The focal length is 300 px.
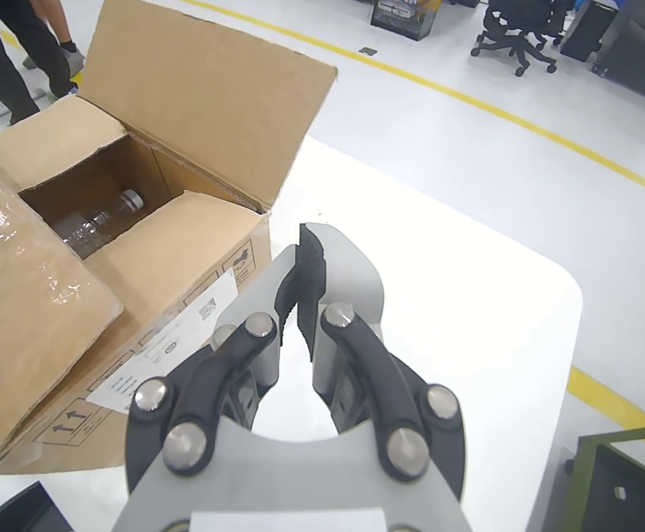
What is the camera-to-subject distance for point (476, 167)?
1.531 metres

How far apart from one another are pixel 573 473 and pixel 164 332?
3.550ft

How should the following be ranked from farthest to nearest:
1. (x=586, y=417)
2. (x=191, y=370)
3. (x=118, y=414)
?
(x=586, y=417) → (x=118, y=414) → (x=191, y=370)

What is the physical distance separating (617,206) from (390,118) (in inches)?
50.32

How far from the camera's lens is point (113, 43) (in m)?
0.282

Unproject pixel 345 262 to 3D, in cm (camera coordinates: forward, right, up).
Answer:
(10.3, 0.7, 0.1)

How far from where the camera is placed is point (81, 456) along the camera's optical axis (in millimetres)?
209

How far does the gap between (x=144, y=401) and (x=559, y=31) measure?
10.412 ft

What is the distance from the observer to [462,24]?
2604mm

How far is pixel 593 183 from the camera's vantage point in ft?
5.145

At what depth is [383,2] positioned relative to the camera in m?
2.257

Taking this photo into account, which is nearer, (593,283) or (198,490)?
(198,490)

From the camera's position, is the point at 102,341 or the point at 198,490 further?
the point at 102,341

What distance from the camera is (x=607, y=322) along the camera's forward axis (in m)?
1.135

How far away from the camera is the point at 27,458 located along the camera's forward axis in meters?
0.157

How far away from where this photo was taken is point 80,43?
184.1 centimetres

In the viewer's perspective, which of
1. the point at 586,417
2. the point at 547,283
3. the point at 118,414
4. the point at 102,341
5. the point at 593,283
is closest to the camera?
the point at 102,341

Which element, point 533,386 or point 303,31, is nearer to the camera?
point 533,386

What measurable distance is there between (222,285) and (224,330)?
165 mm

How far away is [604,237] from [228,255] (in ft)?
5.903

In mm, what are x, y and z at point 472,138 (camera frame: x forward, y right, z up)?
(1658, 841, 718)

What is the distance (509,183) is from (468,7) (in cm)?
286.2

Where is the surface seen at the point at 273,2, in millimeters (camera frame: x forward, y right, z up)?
(2494, -459, 2453)
